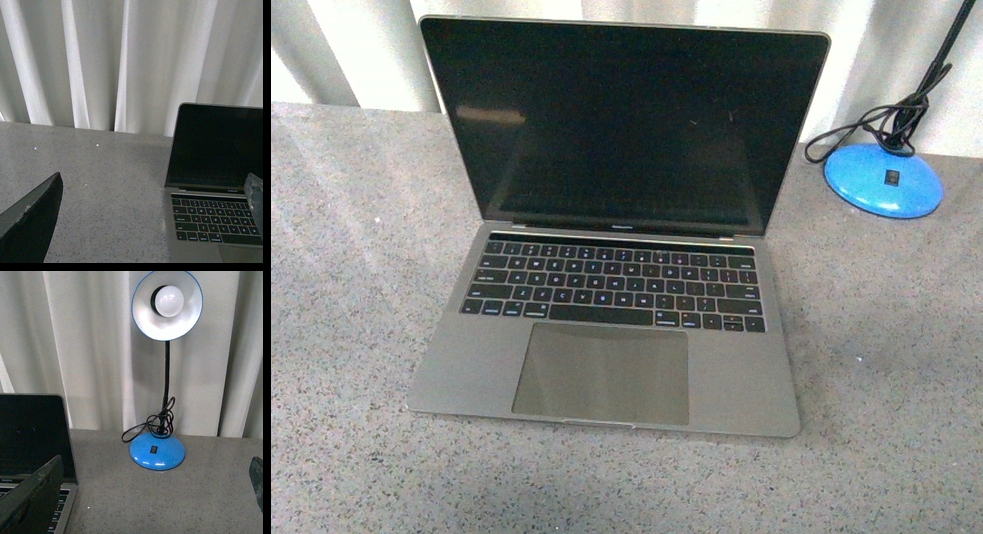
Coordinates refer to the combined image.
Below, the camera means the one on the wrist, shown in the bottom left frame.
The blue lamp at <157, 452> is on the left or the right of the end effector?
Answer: right
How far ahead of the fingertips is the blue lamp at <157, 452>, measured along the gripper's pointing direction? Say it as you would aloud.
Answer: thirteen inches
